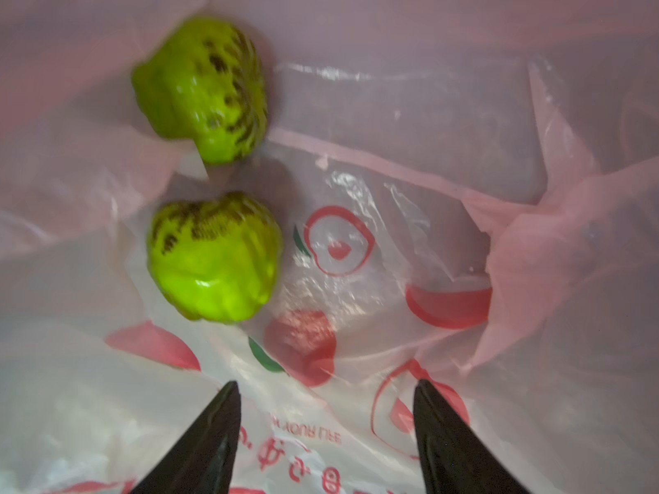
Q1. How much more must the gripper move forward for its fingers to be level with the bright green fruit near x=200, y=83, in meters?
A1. For the fingertips to be even with the bright green fruit near x=200, y=83, the arm must advance 0.098 m.

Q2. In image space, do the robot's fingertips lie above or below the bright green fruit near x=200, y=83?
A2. In the photo, the robot's fingertips are below the bright green fruit near x=200, y=83.

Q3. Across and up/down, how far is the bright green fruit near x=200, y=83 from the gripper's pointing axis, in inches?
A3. The alignment correction needed for the bright green fruit near x=200, y=83 in the gripper's frame is 2.4 in left and 3.6 in up.

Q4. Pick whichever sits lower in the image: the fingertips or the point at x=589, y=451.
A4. The point at x=589, y=451 is lower in the image.

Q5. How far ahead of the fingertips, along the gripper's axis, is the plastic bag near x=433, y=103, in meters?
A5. In the pointing direction, the distance still to close between the jaws and the plastic bag near x=433, y=103 is 0.146 m.

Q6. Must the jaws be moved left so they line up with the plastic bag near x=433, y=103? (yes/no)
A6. no

